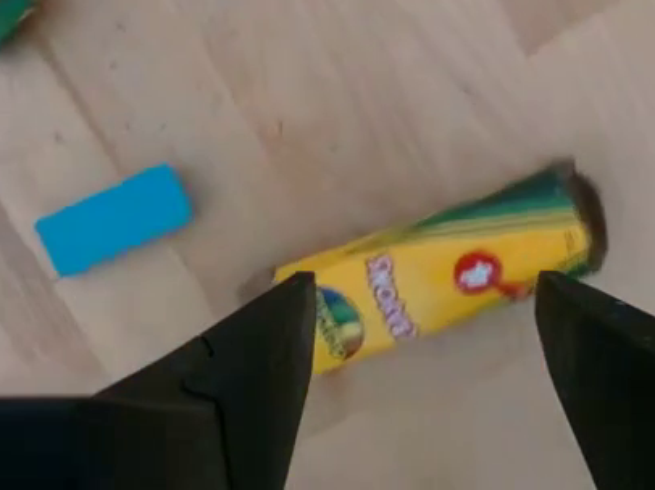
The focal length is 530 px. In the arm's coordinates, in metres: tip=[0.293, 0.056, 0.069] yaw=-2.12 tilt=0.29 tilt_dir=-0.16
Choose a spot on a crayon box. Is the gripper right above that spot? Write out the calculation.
Crayon box: at (446, 284)
Going straight down, the gripper lands at: (430, 248)
Offset right in the image ≈ 0.005 m
Offset up in the image ≈ -0.011 m
Image right, in the arm's axes = (cos(yaw), sin(yaw)) = (cos(-2.12), sin(-2.12)) = (-0.522, -0.853)
Image up, in the arm's axes = (-sin(yaw), cos(yaw)) = (0.853, -0.522)
Move = offset right × image right + offset up × image up = 0.005 × (-0.522, -0.853) + (-0.011) × (0.853, -0.522) = (-0.012, 0.001) m
New position = tip + move = (0.293, 0.056) + (-0.012, 0.001) = (0.281, 0.057) m
Distance to move = √((-0.012)² + 0.001²) = 0.012 m
Lined up (within 0.02 m)? 0.012 < 0.02, so yes
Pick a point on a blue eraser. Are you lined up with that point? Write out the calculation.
Blue eraser: at (115, 220)
Going straight down, the gripper lands at: (430, 248)
Offset right in the image ≈ -0.105 m
Offset up in the image ≈ 0.007 m
Image right, in the arm's axes = (cos(yaw), sin(yaw)) = (cos(-2.12), sin(-2.12)) = (-0.522, -0.853)
Image up, in the arm's axes = (-sin(yaw), cos(yaw)) = (0.853, -0.522)
Move = offset right × image right + offset up × image up = -0.105 × (-0.522, -0.853) + 0.007 × (0.853, -0.522) = (0.061, 0.086) m
New position = tip + move = (0.293, 0.056) + (0.061, 0.086) = (0.354, 0.142) m
Distance to move = √(0.061² + 0.086²) = 0.105 m
Lined up (within 0.02 m)? 0.105 ≥ 0.02, so no
